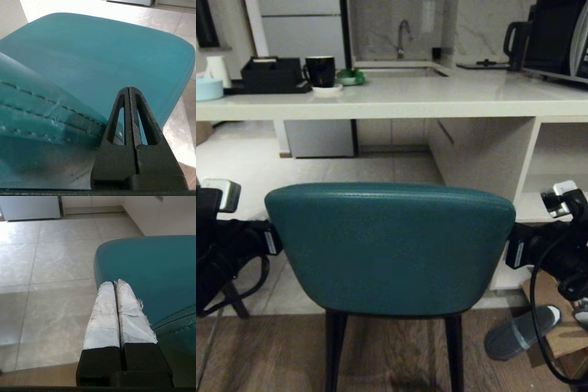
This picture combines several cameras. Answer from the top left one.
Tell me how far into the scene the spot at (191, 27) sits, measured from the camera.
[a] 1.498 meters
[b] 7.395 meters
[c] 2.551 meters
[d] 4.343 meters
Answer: [a]
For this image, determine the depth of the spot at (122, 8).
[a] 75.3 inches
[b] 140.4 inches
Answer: [a]
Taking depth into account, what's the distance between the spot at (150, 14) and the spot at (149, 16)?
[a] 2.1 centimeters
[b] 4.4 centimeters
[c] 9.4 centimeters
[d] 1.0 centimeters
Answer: [b]
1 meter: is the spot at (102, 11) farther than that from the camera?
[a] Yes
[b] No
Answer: [a]
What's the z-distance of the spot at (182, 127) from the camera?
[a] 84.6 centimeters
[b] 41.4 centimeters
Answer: [a]
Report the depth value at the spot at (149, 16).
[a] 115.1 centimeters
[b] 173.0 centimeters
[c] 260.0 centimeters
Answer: [b]
